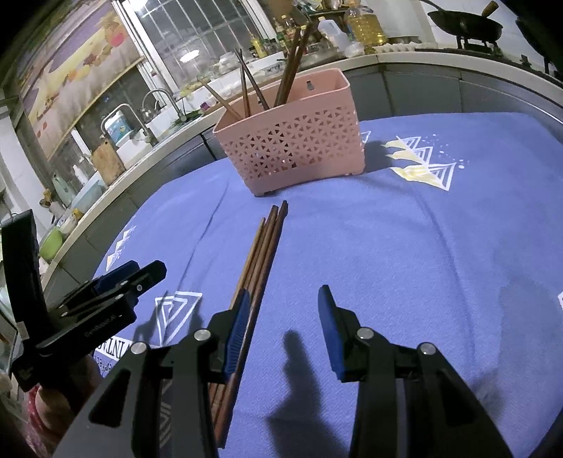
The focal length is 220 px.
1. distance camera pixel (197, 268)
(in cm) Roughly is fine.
24
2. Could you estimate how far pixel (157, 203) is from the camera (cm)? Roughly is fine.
48
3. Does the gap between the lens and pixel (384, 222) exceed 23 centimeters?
no
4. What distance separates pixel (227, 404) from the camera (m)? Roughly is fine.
0.12
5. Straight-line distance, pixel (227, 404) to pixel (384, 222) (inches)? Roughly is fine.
8
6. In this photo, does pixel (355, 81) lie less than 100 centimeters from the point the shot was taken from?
yes
